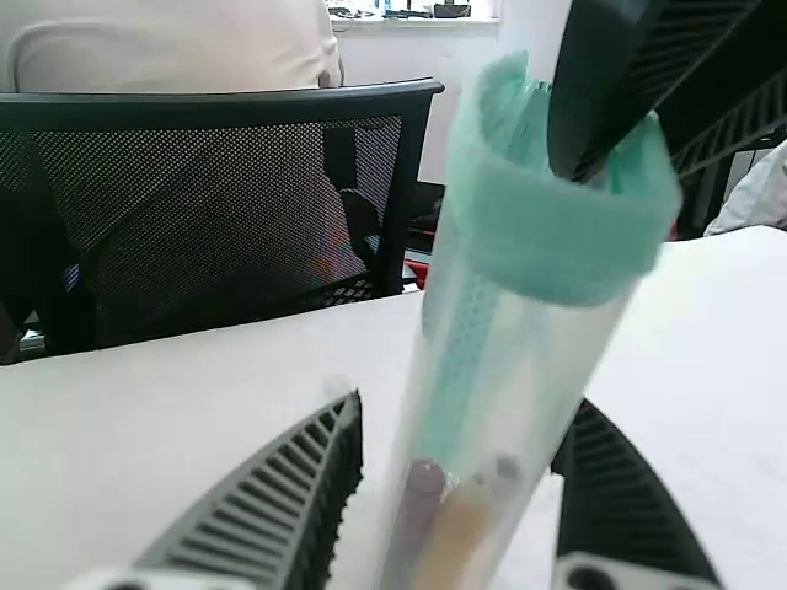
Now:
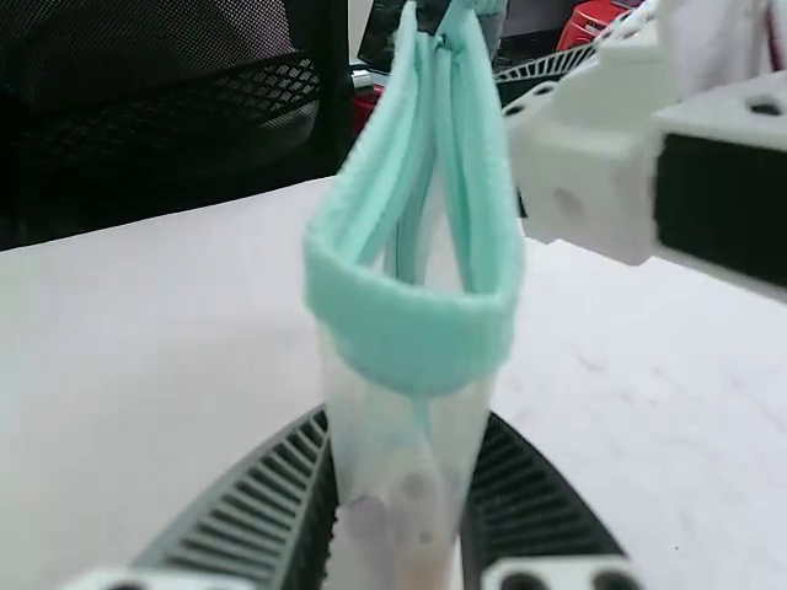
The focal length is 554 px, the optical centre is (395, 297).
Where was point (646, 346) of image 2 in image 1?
[698, 452]
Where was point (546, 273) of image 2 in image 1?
[591, 389]
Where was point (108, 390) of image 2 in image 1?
[169, 480]
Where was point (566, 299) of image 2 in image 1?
[612, 410]
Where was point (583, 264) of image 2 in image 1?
[627, 382]
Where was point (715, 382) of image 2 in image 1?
[774, 485]
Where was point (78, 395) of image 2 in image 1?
[140, 483]
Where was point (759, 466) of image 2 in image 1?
out of view
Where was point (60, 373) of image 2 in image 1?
[127, 465]
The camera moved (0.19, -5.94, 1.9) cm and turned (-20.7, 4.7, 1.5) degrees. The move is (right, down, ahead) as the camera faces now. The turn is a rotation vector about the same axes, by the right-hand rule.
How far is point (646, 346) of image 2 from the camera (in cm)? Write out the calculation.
Match in image 1: (698, 452)
Lens distortion: small
Without the rotation = (698, 452) rotated by (20.7, -4.7, -1.5) degrees = (634, 239)
Parallax in y = 239 - 346 = -107 px
Pixels from centre = 239 - 297 = -58 px
Depth = (focal length · move down - pixels from centre · move ahead) / parallax = (554 · (-5.94) - (-58) · 1.9) / (-107) = (-3290.76 - (-110.2)) / (-107) = -3180.56 / (-107) = 29.7 cm
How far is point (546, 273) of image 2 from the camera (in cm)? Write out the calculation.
Match in image 1: (591, 389)
Lens distortion: small
Without the rotation = (591, 389) rotated by (20.7, -4.7, -1.5) degrees = (542, 182)
Parallax in y = 182 - 273 = -91 px
Pixels from centre = 182 - 297 = -115 px
Depth = (focal length · move down - pixels from centre · move ahead) / parallax = (554 · (-5.94) - (-115) · 1.9) / (-91) = (-3290.76 - (-218.5)) / (-91) = -3072.26 / (-91) = 33.8 cm
